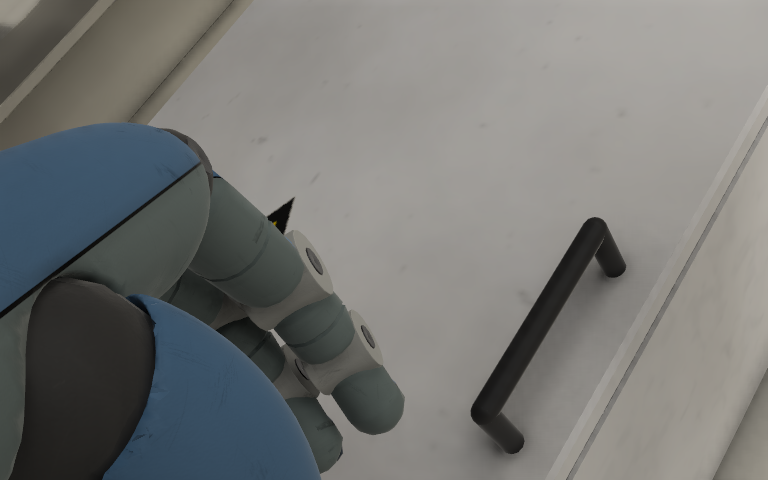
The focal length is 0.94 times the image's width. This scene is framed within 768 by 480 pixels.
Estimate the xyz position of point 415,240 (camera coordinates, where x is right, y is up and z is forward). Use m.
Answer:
(0.023, 0.000, 0.528)

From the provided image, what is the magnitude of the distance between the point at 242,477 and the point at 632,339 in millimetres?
327

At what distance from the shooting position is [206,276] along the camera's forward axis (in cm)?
22.4

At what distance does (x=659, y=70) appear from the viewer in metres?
0.506

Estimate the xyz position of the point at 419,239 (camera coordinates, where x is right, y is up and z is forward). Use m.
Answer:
(0.026, 0.000, 0.527)

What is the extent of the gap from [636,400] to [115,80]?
4.113ft

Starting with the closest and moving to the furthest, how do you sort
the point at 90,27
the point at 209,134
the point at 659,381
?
the point at 659,381 < the point at 209,134 < the point at 90,27

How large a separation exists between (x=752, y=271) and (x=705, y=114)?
124 millimetres

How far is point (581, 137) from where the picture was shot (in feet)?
1.659

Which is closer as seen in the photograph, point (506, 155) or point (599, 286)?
point (599, 286)

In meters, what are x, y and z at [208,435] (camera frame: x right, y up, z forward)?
(-0.028, -0.031, 0.115)

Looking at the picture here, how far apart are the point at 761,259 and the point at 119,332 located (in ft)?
1.666

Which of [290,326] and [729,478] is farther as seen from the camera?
[729,478]

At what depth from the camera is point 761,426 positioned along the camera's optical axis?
0.567 metres

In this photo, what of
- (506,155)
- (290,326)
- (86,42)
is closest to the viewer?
(290,326)

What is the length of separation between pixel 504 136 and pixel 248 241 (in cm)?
36.2

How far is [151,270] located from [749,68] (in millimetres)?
443

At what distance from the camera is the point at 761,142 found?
0.462 metres

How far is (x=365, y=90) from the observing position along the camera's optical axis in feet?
2.218

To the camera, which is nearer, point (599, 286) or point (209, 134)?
point (599, 286)

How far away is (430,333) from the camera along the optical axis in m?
0.472

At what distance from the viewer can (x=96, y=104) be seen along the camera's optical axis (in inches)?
54.81

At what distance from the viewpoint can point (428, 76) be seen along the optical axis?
63.9 cm
